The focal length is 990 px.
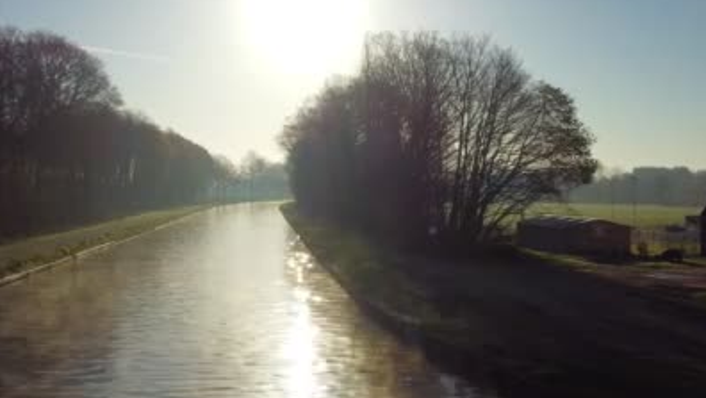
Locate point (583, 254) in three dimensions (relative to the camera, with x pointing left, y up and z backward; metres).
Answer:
(-14.27, -3.42, -61.84)

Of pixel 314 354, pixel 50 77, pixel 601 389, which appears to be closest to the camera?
pixel 601 389

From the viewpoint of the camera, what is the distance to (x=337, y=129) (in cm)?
6937

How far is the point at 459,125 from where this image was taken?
55044 mm

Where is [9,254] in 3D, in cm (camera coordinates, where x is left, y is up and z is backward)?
(1426, -230, -4055)

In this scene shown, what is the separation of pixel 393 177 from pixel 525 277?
57.7 feet

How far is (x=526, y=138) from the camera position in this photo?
5296 centimetres

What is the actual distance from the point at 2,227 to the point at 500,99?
1256 inches

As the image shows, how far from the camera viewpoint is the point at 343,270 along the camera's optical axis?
36.6m

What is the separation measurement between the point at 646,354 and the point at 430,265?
83.7 feet

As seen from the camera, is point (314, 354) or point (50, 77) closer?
point (314, 354)

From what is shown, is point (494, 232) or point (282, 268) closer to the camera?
point (282, 268)

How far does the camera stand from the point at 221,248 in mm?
53854

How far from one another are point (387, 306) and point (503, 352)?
7.90 metres

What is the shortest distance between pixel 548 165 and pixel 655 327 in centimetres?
3051

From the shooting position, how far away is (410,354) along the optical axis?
18507 mm

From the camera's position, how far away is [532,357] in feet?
55.5

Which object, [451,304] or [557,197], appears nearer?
[451,304]

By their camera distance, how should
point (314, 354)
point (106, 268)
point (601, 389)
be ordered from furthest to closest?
1. point (106, 268)
2. point (314, 354)
3. point (601, 389)

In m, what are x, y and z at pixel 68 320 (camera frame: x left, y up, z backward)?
(6.32, -2.70, -21.75)

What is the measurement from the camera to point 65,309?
2393 cm

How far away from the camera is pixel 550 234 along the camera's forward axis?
6747 cm

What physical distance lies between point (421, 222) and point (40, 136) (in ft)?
112
